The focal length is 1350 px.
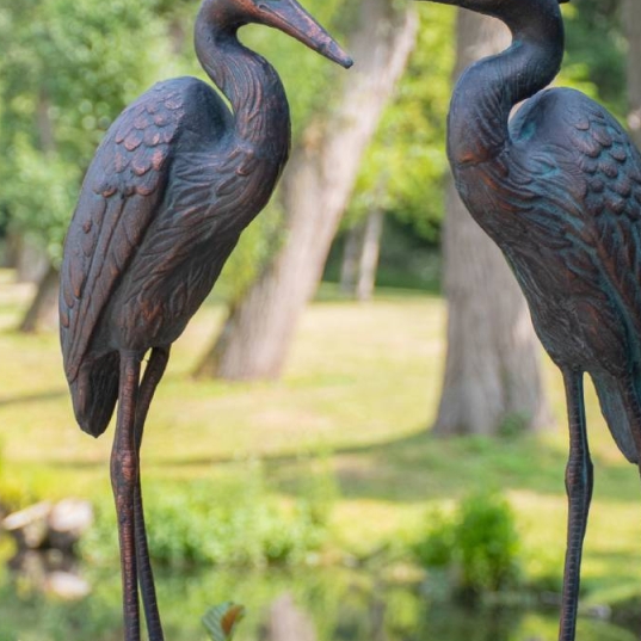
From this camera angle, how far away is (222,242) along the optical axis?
8.89 ft

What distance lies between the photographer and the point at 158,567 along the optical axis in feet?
33.9

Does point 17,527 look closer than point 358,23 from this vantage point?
Yes

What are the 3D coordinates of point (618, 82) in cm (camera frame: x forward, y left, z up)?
(2568, -564, 448)

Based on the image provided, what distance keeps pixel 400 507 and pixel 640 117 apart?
16.5 ft

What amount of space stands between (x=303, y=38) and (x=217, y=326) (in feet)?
56.7

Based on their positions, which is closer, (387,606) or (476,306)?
(387,606)

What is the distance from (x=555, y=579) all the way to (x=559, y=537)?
3.17 feet

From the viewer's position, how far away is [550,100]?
2.65 m

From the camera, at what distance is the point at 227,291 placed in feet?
51.0

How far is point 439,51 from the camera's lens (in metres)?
21.9

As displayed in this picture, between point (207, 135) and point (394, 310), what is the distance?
75.3ft

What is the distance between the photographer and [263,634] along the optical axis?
864 cm

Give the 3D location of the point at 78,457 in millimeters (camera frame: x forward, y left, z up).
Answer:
(13006, 2338, -1324)

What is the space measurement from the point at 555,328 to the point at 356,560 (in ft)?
26.5

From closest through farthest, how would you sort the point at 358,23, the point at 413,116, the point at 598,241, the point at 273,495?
the point at 598,241 < the point at 273,495 < the point at 358,23 < the point at 413,116

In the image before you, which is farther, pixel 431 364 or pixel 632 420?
pixel 431 364

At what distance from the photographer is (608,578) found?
970 cm

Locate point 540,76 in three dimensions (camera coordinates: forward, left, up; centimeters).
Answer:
(265, -43, 47)

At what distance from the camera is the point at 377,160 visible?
19904 mm

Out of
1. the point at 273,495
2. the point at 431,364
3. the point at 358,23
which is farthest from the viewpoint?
the point at 431,364

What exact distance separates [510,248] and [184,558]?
8.14 meters

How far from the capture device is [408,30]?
14.7 meters
